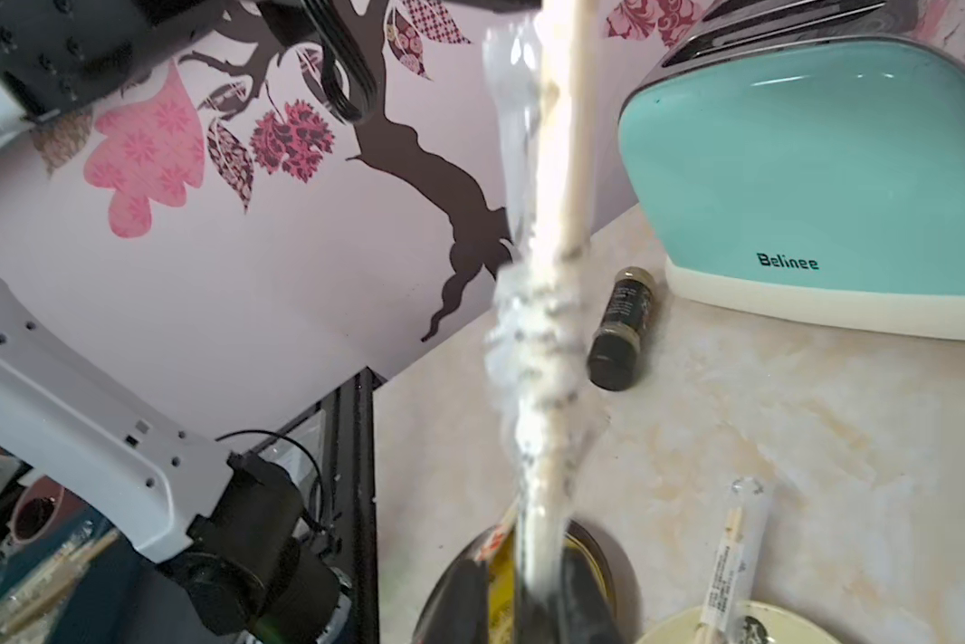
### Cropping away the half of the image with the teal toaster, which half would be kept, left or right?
Left.

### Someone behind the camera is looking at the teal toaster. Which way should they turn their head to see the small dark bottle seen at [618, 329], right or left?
Left.

